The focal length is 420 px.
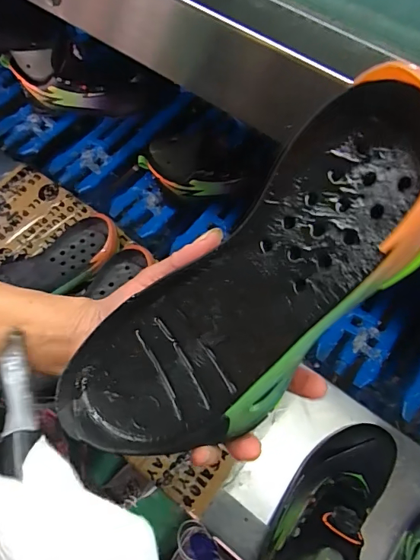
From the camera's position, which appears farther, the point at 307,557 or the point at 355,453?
the point at 355,453

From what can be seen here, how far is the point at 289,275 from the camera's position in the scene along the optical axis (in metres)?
0.217

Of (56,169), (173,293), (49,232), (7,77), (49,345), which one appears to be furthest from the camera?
(7,77)

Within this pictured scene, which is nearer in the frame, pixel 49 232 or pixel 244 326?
pixel 244 326

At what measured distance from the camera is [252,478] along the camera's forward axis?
98.4 cm

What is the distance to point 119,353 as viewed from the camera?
0.865 ft

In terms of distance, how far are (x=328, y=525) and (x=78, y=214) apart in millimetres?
547

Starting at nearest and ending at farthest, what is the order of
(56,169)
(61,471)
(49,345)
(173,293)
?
(61,471) < (173,293) < (49,345) < (56,169)

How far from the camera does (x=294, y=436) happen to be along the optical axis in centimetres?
100.1

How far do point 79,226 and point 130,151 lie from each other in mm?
208

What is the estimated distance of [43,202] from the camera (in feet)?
2.288

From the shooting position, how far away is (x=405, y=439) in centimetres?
52.3

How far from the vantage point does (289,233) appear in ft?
0.720

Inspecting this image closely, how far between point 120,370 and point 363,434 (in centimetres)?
35.5

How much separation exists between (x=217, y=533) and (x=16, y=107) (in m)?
0.800

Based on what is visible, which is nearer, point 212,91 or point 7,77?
point 212,91

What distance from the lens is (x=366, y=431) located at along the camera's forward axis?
19.50 inches

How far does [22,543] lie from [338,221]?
0.624 feet

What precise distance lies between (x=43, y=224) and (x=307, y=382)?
1.870ft

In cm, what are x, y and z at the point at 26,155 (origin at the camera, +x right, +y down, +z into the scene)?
(-33.1, -22.4, 79.0)

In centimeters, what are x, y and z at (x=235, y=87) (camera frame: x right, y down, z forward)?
(2.1, -15.3, 34.1)

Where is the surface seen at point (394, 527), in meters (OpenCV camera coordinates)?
(0.220, 0.295, 0.483)

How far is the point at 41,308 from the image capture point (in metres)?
0.295
